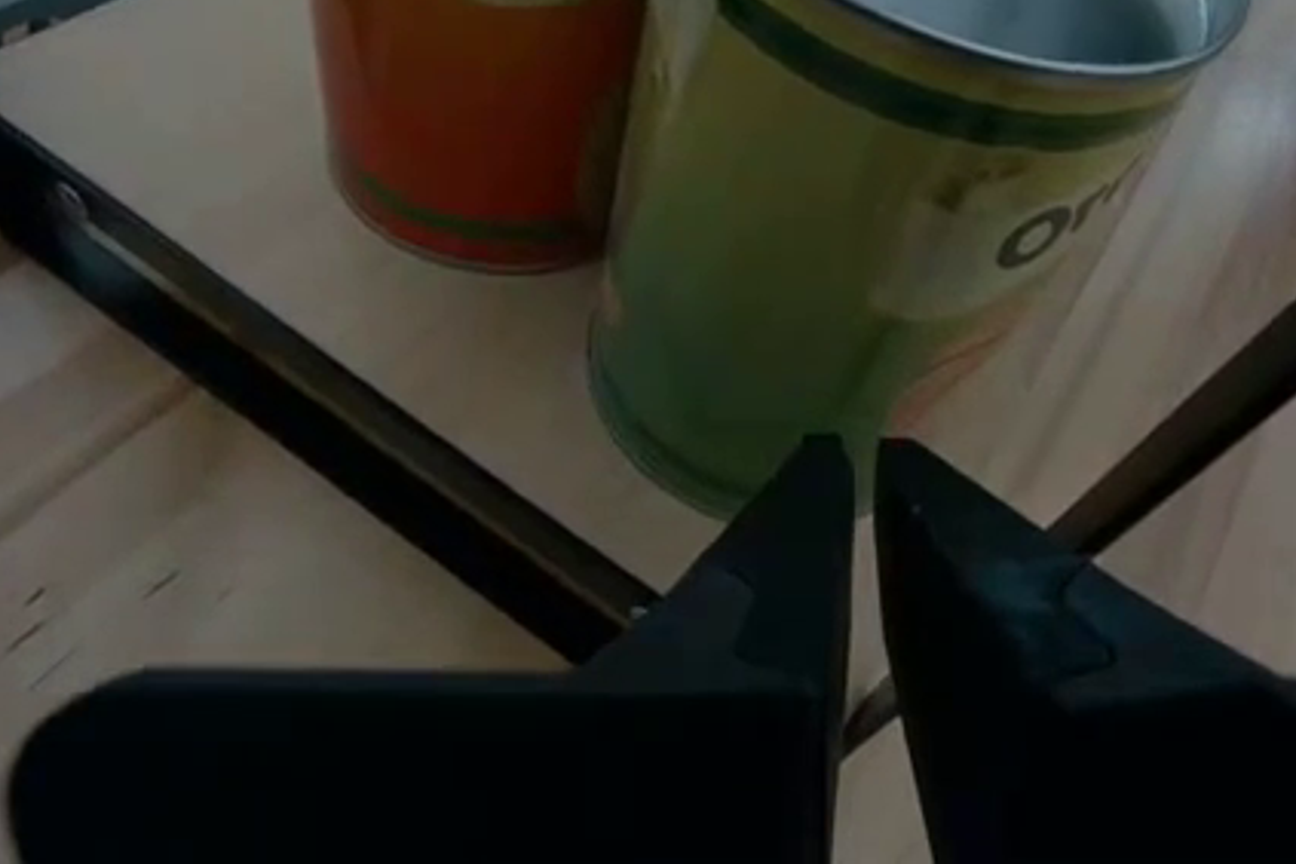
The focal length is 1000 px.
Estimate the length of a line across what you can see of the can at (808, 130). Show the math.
Actual span ~ 5.8 cm
Edges: (633, 103), (1121, 180)
Span in pixels = sqrt((1121 - 633)**2 + (180 - 103)**2) = 494 px
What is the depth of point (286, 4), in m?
0.206
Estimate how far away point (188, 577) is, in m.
0.179
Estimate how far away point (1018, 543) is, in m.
0.079
